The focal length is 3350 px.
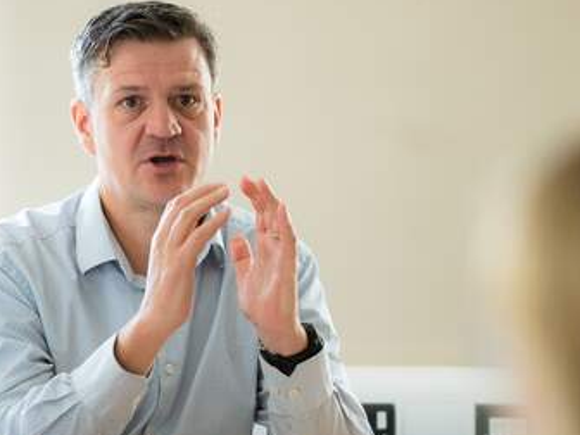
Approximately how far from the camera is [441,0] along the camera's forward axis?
24.3ft

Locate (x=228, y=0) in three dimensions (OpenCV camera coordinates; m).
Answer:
(-0.13, -0.47, 7.29)

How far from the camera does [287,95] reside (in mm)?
7341

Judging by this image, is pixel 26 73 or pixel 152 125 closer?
pixel 152 125

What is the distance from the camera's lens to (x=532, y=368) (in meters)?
2.23

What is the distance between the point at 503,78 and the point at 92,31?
61.4 inches

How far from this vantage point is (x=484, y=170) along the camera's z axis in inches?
293

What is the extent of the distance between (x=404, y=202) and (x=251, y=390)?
5.58 ft

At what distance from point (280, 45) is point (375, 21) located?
22cm

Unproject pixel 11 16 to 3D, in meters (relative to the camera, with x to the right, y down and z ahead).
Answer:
(-0.60, -0.43, 7.22)

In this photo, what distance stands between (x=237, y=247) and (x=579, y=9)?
2.08m

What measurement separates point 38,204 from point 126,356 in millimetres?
1974

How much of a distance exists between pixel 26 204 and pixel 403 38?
909 millimetres

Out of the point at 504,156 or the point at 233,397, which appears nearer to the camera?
the point at 233,397

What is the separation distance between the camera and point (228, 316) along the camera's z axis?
588 cm

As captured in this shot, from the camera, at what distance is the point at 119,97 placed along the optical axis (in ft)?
19.5

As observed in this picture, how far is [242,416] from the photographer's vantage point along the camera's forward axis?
5.74 m

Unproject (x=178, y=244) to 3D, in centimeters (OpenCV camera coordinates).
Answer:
(-18, 4, 543)

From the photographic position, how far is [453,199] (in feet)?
24.5

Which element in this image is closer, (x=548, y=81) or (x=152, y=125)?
(x=152, y=125)

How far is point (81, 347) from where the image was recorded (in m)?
5.78
